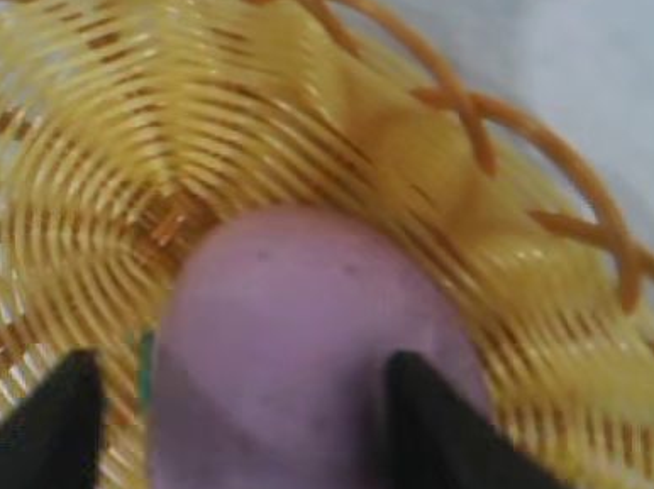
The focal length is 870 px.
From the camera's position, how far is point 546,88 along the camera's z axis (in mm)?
163

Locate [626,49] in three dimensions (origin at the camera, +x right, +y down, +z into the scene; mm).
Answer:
(53, -35, 159)

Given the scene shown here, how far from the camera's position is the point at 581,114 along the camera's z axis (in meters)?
0.16

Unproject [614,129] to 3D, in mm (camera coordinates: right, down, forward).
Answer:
(53, -21, 165)

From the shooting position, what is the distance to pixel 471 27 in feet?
0.54

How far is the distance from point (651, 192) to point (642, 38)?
29mm

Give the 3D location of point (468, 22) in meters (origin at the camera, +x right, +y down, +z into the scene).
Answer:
(0.026, -0.042, 0.164)

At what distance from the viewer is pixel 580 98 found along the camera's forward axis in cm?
16.3

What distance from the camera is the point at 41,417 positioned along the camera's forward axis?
0.10 m

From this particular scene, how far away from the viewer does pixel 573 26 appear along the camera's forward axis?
15.9 cm

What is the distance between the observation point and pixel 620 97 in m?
0.16

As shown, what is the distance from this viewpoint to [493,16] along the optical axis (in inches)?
6.42

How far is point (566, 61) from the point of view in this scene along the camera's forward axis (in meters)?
0.16
